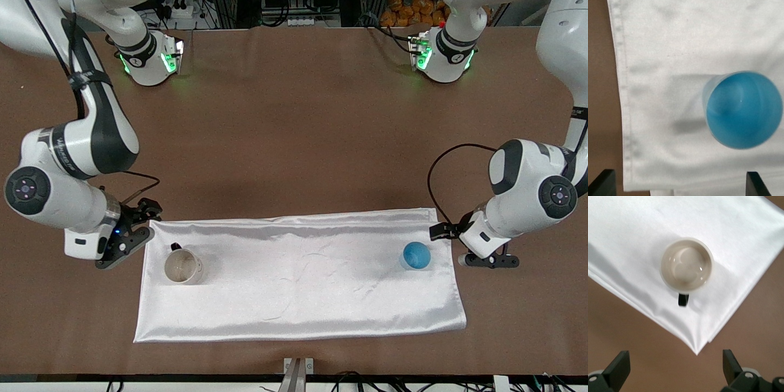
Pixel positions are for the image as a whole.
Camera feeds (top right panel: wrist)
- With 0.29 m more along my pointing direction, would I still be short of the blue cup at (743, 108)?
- no
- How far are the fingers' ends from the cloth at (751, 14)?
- 0.216 m
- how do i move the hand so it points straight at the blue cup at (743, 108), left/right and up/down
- right: 0.072 m, then up: 0.037 m
